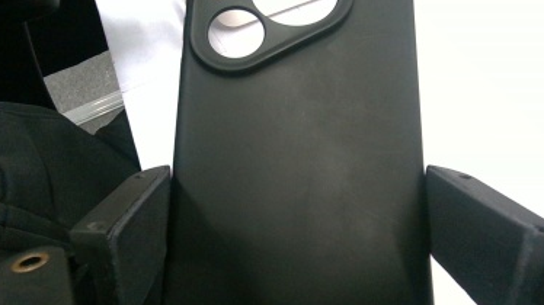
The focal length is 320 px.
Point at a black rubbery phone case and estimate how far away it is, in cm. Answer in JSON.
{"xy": [298, 266], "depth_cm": 8.0}
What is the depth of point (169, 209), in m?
0.084
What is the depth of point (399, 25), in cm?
9.7
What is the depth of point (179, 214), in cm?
8.4
